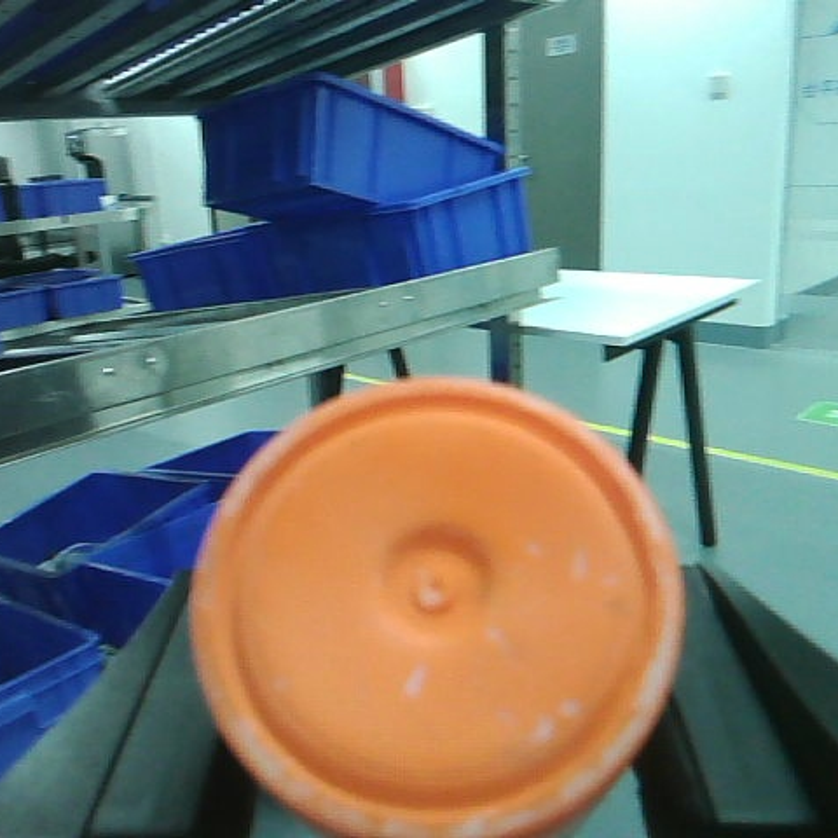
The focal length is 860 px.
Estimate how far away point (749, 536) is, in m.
3.116
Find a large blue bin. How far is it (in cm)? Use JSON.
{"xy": [313, 144], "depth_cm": 127.4}
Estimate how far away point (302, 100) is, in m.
1.292
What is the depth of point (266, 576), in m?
0.084
